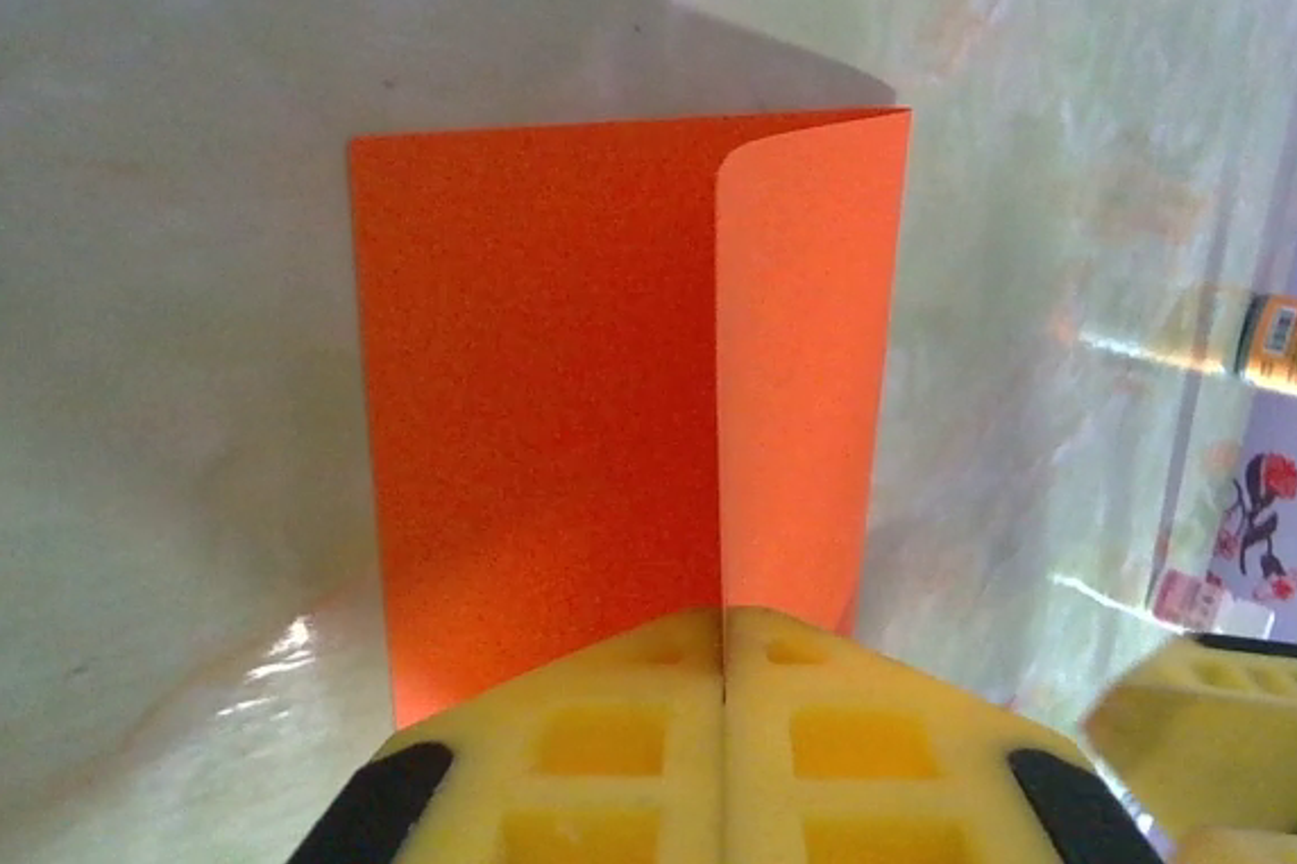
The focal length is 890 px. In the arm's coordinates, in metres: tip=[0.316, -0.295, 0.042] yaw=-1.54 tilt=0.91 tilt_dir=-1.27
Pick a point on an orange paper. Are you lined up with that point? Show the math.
Orange paper: pixel (558, 393)
Spot straight below the gripper: (703, 589)
Gap right in the picture ~ -0.010 m
Gap up in the picture ~ 0.023 m
Picture right, in the arm's axes = (cos(yaw), sin(yaw)) = (cos(-1.54), sin(-1.54)) = (0.031, -1.000)
Picture up, in the arm's axes = (-sin(yaw), cos(yaw)) = (1.000, 0.031)
Move = gap right * picture right + gap up * picture up = -0.010 * (0.031, -1.000) + 0.023 * (1.000, 0.031) = (0.023, 0.011) m
Goal = tip + move = (0.316, -0.295) + (0.023, 0.011) = (0.339, -0.284) m
Length of the move = sqrt(0.023**2 + 0.011**2) = 0.025 m
Lined up (within 0.02 m)? 0.025 >= 0.02, so no
